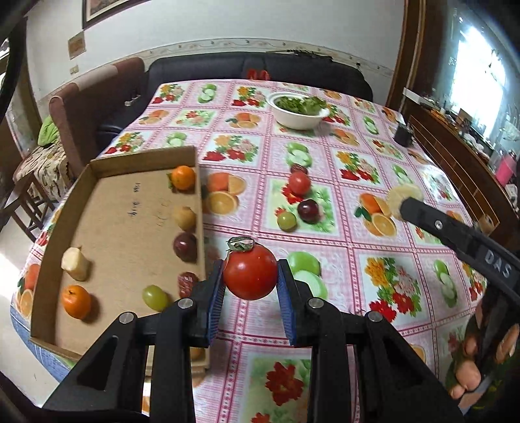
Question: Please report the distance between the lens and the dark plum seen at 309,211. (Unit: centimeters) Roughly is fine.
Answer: 24 centimeters

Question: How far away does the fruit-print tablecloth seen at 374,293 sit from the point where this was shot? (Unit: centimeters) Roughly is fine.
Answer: 19 centimeters

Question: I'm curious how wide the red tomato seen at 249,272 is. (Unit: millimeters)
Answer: 29 millimeters

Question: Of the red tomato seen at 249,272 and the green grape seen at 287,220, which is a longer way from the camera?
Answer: The green grape

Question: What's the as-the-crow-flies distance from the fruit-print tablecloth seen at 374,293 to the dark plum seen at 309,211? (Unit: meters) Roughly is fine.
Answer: 0.13 meters

